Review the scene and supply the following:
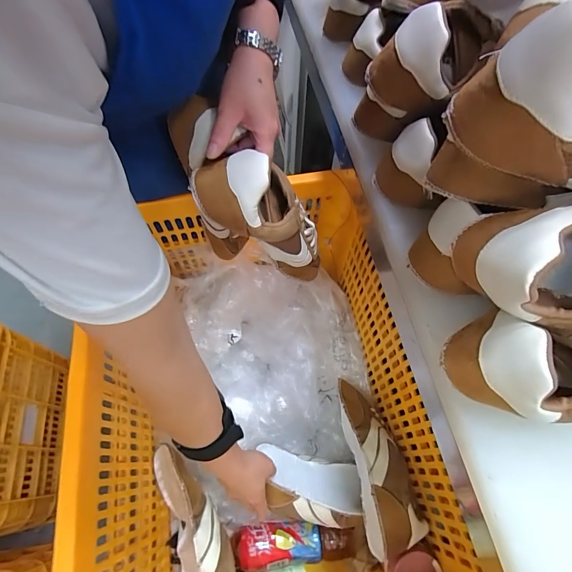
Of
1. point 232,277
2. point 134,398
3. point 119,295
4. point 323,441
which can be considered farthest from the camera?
point 232,277

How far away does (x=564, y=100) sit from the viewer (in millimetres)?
179

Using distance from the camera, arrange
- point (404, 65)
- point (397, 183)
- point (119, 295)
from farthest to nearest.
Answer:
point (397, 183), point (404, 65), point (119, 295)

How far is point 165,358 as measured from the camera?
27.1cm

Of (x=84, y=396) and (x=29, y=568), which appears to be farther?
(x=29, y=568)

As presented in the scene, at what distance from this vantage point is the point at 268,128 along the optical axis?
346 mm

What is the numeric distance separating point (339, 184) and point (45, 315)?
129.5 centimetres

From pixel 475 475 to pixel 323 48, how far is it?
1.876 feet

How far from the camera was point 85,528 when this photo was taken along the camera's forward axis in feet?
1.10

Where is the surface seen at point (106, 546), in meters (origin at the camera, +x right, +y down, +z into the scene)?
(-0.194, 0.282, 0.371)

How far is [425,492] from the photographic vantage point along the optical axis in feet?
1.56

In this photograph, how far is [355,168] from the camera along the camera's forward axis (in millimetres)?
432

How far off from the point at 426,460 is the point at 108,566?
15.57 inches

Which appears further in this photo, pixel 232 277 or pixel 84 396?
pixel 232 277

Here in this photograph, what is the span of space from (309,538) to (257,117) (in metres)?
0.60

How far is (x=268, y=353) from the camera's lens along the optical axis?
0.61m

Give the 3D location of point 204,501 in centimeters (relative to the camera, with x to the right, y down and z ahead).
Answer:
(-11.7, 30.9, 49.2)

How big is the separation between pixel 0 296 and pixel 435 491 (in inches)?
55.85

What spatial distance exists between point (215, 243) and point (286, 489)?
0.38 metres

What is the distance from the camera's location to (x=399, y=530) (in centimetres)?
44.9

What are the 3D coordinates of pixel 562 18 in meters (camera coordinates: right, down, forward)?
(0.138, -0.133, 0.171)

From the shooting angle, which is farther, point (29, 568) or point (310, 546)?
point (29, 568)

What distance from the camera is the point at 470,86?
0.22 metres
